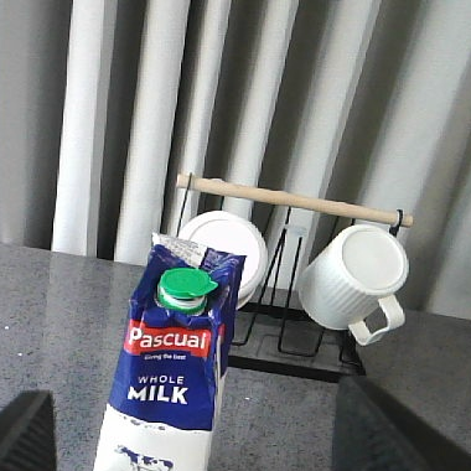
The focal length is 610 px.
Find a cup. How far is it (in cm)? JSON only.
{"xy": [352, 279], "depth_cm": 57.2}
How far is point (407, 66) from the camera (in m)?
0.71
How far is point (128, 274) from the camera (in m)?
0.79
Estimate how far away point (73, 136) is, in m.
0.74
